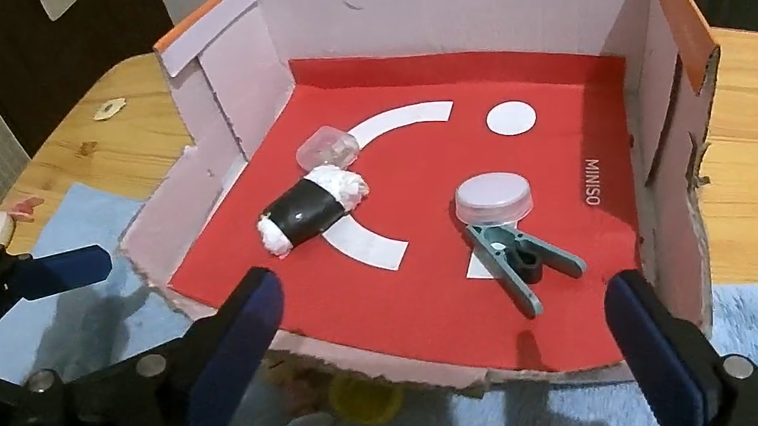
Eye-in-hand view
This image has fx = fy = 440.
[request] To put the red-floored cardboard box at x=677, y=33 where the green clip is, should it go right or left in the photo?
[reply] left
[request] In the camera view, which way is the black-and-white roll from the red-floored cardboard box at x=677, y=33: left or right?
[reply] left
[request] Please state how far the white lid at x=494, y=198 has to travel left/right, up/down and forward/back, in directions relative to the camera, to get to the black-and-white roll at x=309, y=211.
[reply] left 0.097 meters; down 0.010 meters; forward 0.017 meters
